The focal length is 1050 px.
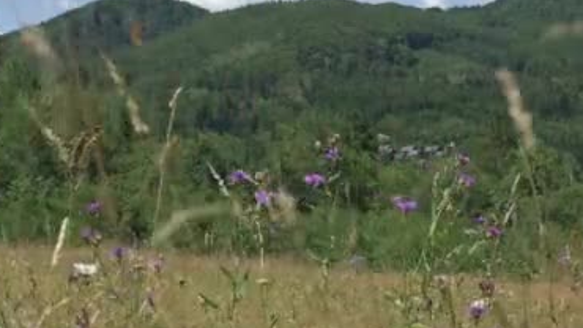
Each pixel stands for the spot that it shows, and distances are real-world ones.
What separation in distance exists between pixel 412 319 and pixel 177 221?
88 cm

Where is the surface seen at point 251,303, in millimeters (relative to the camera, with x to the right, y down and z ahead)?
(-145, 503, 3777)

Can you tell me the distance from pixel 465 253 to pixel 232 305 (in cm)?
89

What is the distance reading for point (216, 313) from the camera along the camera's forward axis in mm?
2081

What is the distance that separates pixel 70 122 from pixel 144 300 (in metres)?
0.41

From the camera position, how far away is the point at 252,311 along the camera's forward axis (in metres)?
3.51

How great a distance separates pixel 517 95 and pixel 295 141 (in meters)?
35.1

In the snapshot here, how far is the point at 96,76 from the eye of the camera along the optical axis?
6.92 feet

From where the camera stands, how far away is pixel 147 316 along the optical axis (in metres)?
2.14

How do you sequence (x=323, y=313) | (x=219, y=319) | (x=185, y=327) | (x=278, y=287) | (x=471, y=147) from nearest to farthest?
(x=185, y=327), (x=219, y=319), (x=323, y=313), (x=278, y=287), (x=471, y=147)

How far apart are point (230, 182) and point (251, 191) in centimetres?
8

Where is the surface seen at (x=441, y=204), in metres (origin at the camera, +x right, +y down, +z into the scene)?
(0.33, 0.09, 2.29)

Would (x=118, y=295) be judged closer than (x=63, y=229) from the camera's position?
No

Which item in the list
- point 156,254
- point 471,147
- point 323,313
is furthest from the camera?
point 471,147

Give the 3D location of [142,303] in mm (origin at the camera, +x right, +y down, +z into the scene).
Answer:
(-304, 285, 2131)

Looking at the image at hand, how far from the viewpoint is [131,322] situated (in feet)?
6.97

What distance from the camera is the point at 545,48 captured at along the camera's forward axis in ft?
4.77

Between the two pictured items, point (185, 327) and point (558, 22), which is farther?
point (185, 327)

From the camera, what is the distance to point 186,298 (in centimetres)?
278

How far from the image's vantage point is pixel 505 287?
4.35m

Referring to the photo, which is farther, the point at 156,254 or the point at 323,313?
the point at 156,254

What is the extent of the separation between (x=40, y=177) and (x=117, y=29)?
2724cm

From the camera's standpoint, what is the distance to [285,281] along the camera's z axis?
180 inches
